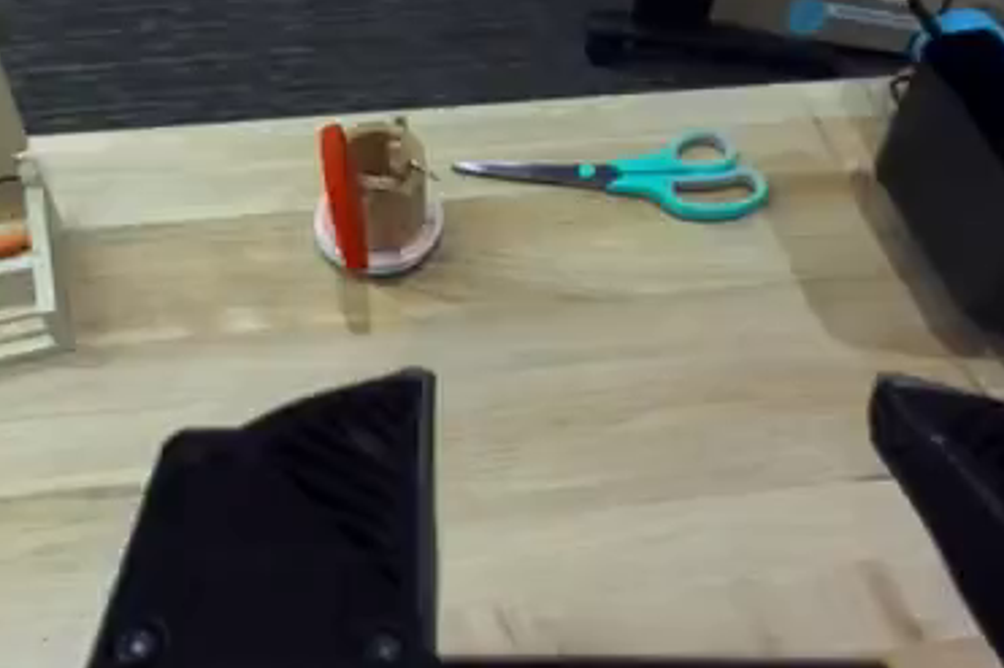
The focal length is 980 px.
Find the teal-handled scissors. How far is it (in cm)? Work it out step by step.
Pixel: (656, 177)
Edge pixels: (485, 177), (761, 177)
Size in the image = 761 − 485 = 276 px
True size ≈ 18.5 cm
Distance from the camera = focal length × true size / size in the image = 980 × 18.5 / 276 = 65.7 cm
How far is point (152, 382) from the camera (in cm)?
56.7
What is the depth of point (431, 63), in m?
2.021
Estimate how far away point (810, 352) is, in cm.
59.3
